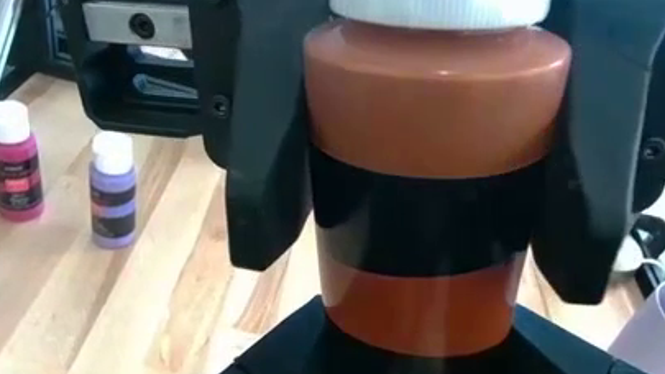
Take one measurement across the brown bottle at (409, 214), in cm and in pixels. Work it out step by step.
Real size ≈ 3.0 cm
Endpoints: (316, 214), (532, 214)
Size in pixels = 532 − 316 = 216 px
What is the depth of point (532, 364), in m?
0.079
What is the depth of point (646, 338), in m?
0.400
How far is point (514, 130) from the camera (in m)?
0.065
